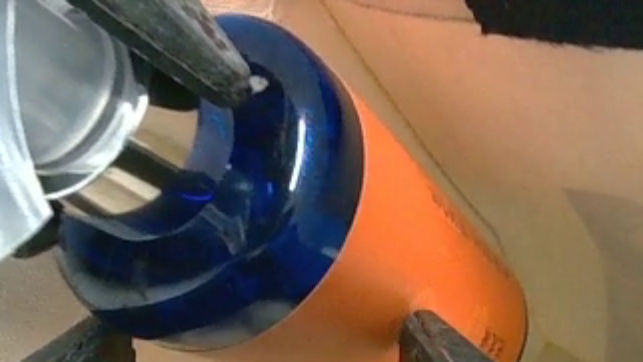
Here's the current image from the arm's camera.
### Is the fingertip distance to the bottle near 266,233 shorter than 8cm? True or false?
True.

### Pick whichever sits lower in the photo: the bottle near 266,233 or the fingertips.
The fingertips.

